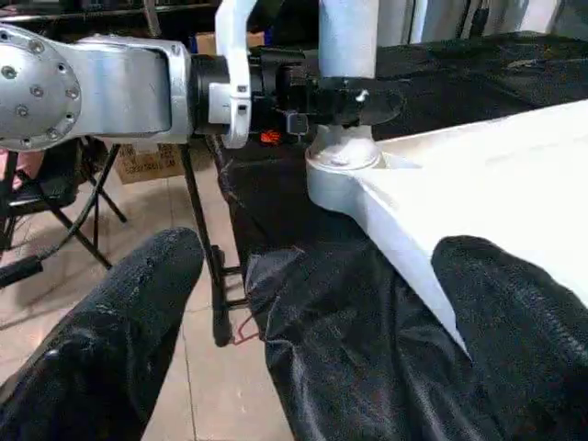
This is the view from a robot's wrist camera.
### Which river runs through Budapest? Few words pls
The Danube

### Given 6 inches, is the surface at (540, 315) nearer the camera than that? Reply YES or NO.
YES

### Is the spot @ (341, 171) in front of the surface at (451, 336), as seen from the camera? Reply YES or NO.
NO

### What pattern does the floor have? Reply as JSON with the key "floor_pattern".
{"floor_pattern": "tiled"}

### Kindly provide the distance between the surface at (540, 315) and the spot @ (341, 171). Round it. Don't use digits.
Eight inches

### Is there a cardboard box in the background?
Yes, there's a cardboard box on the floor in the background.

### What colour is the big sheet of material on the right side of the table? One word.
White

